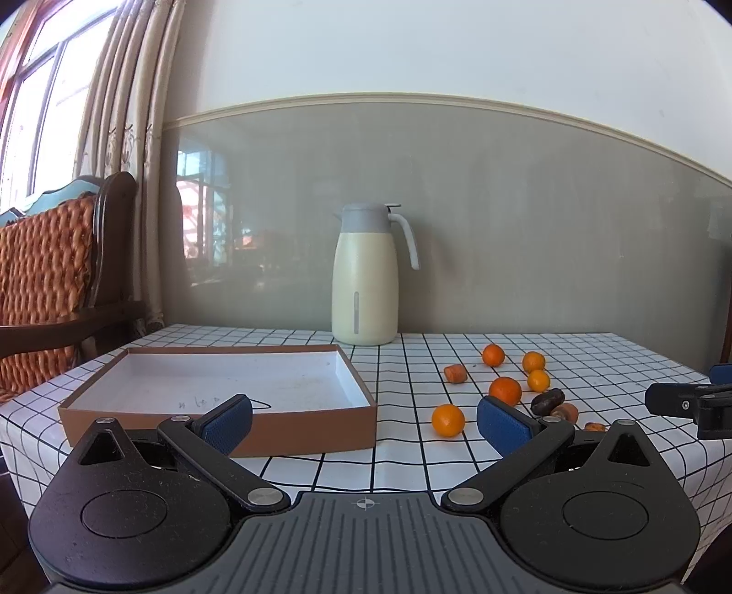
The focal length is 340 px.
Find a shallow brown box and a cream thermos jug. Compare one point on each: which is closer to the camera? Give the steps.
Shallow brown box: pixel (314, 378), depth ≈ 48.6 cm
Cream thermos jug: pixel (364, 312), depth ≈ 65.1 cm
Depths: 48.6 < 65.1
Answer: shallow brown box
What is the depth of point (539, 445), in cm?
7.8
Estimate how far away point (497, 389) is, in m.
0.398
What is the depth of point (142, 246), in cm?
75.6
